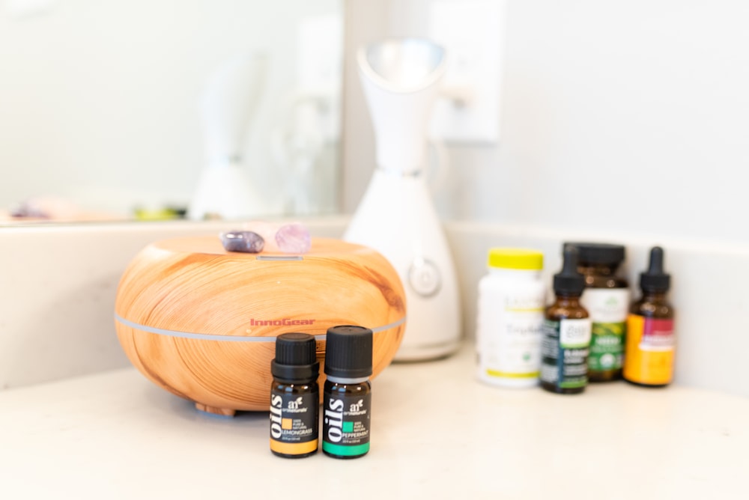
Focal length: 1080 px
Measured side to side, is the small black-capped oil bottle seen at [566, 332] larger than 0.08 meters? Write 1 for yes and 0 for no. 0
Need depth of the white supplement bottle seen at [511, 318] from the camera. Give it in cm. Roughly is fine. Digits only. 77
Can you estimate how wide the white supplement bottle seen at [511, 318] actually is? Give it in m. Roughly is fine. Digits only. 0.05
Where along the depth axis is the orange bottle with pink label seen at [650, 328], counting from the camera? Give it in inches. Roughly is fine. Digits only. 31
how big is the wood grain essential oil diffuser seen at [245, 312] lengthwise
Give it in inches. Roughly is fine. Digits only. 7
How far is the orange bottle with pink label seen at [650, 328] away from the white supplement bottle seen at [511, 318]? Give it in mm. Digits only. 102
